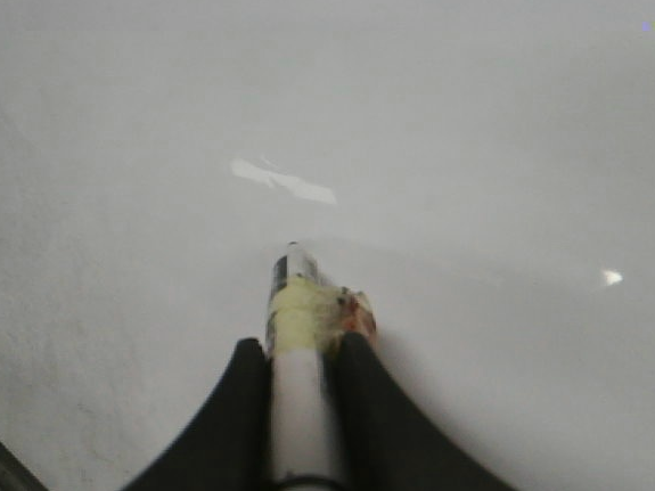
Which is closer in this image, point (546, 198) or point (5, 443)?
point (546, 198)

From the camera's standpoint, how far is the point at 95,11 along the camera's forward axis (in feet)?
0.97

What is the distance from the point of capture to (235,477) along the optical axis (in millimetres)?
71

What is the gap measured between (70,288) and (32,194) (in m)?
0.07

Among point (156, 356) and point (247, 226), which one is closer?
point (247, 226)

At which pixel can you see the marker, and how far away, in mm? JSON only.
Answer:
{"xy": [297, 351], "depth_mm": 112}

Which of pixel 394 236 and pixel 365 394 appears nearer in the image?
pixel 365 394

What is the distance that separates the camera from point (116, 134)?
0.925ft

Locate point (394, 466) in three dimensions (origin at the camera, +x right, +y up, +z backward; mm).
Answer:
(9, -28, -73)

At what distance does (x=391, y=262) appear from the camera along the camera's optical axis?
0.19m

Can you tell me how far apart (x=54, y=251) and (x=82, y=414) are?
0.295 ft

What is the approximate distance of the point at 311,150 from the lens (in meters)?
0.21

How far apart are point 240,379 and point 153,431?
185mm

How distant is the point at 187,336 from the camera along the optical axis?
249 millimetres

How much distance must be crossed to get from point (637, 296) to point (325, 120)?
0.390ft

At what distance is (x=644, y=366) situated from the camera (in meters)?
0.15

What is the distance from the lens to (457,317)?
0.18 m

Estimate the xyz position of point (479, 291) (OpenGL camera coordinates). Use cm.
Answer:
(4.8, -1.4, -17.7)
